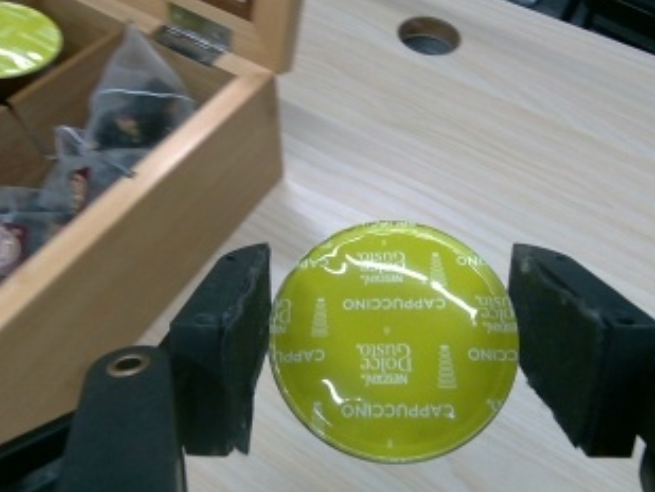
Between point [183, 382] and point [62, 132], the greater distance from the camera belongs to point [62, 132].
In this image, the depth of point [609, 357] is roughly 65 millimeters.
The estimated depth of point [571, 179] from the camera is 282 millimeters.
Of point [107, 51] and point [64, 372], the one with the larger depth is point [107, 51].
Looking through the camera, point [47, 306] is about 160 millimeters away.
